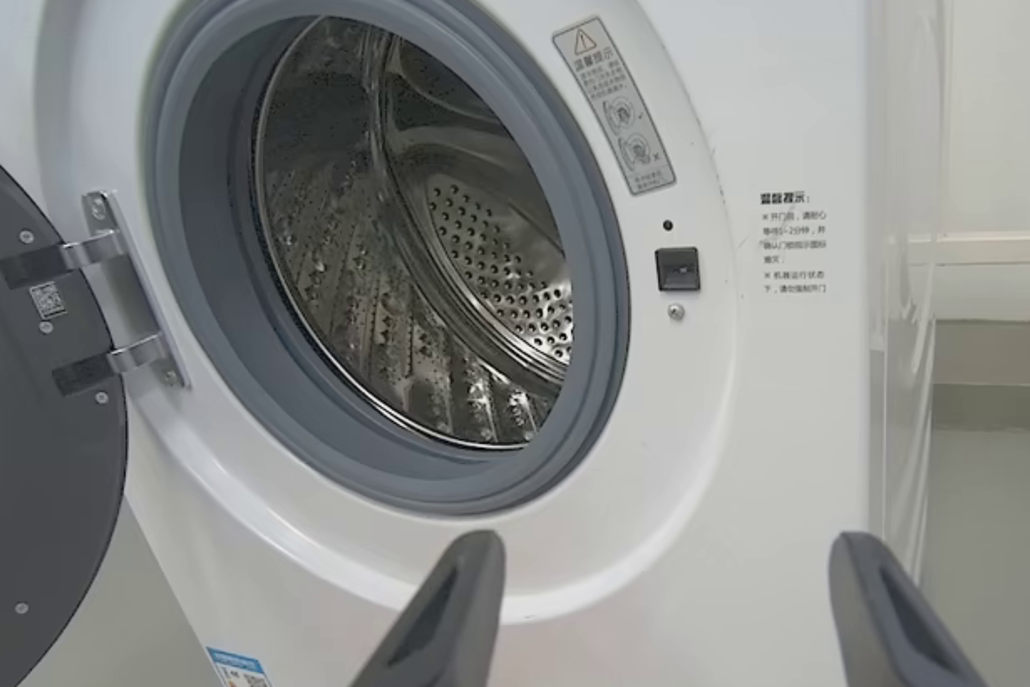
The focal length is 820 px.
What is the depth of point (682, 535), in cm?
45.2
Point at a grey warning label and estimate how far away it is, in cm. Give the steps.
Position in the image: (585, 41)
Endpoints: (576, 26), (658, 189)
Size in pixels = sqrt((658 - 576)^2 + (189 - 26)^2) = 182 px
Actual size ≈ 8.0 cm
Distance = focal length * actual size / size in pixels = 820 * 8.0 / 182 = 36.0 cm
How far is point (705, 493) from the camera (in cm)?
43.3
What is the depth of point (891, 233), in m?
0.374
